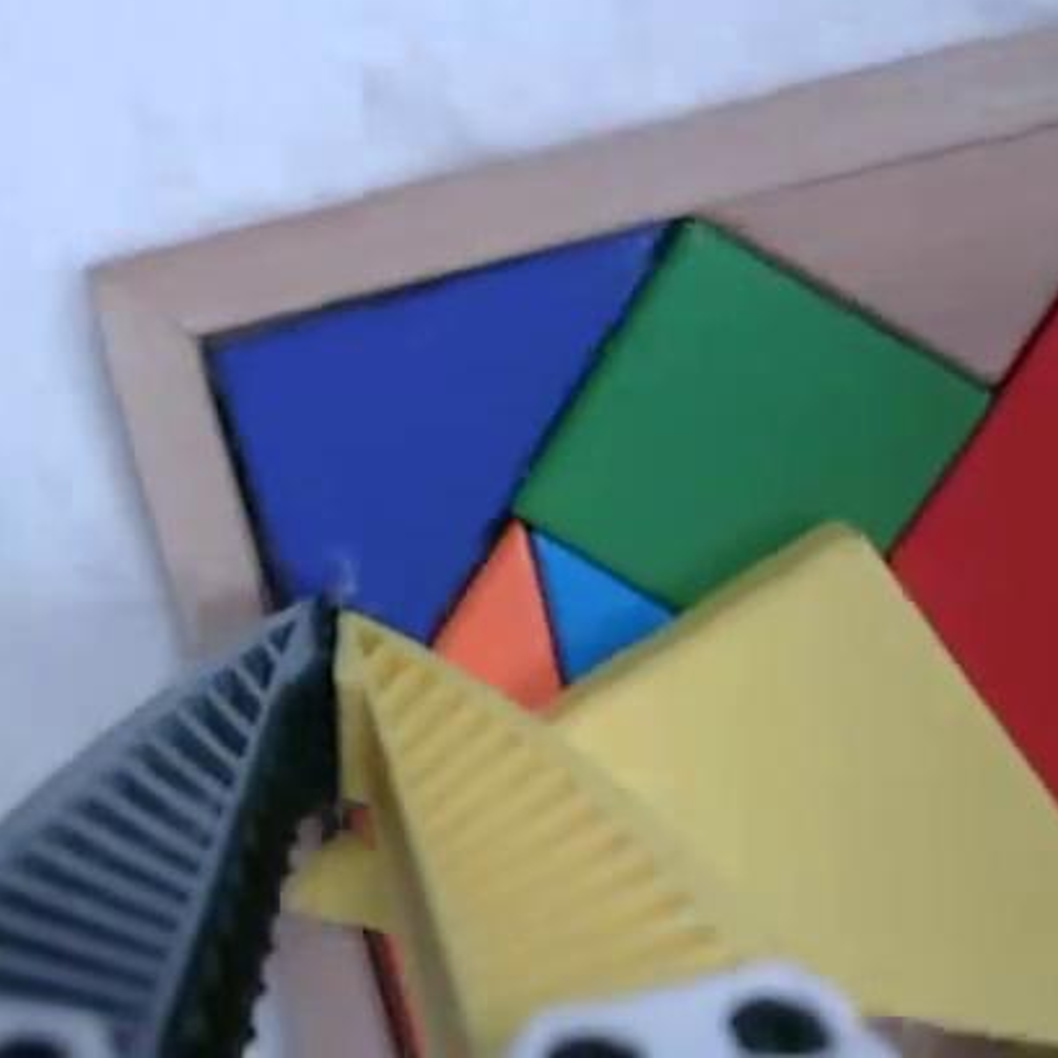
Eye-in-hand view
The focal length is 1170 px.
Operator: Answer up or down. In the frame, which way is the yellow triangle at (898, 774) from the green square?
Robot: down
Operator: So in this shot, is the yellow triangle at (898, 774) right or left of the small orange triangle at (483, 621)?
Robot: right
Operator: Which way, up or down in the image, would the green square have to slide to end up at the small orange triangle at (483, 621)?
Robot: down
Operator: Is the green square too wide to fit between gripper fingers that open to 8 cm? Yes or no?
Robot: no
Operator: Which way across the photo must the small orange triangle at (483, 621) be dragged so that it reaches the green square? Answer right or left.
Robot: right
